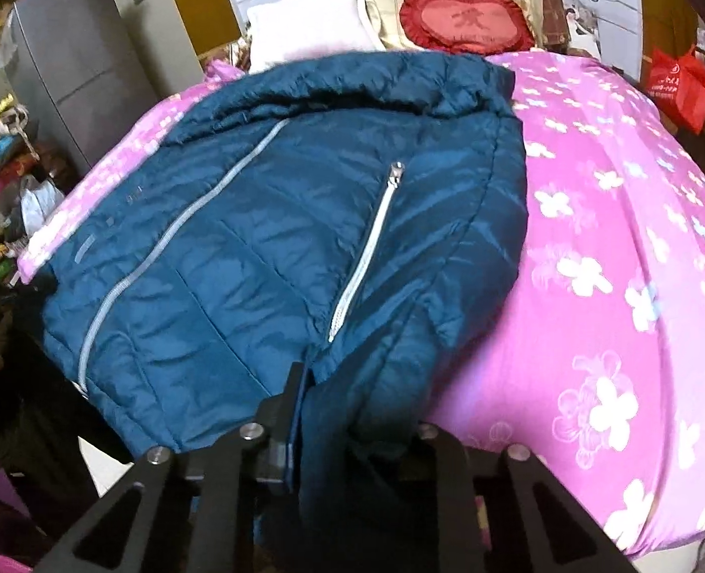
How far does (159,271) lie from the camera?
0.196 metres

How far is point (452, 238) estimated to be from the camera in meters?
0.152

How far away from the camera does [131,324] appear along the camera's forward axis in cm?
16.3

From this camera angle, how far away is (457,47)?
2.377ft

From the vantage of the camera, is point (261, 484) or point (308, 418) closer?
point (261, 484)

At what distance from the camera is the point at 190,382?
0.135 m

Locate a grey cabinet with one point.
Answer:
(76,61)

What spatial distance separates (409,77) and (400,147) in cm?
14.8

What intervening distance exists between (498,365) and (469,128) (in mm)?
222

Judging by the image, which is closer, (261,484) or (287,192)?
(261,484)

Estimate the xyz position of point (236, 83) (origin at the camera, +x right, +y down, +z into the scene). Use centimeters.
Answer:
(-19.0, -34.7, 41.2)

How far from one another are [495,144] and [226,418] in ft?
0.929

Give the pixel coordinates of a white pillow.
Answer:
(312, 26)

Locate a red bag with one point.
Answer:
(680, 84)

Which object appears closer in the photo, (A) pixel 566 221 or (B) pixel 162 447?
(B) pixel 162 447

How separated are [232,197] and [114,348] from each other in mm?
156

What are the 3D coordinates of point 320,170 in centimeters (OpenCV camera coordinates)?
(-2.5, -9.6, 24.1)

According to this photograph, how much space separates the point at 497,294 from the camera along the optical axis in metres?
0.141

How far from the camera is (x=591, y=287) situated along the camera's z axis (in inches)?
6.34

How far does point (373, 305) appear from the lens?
0.134 meters
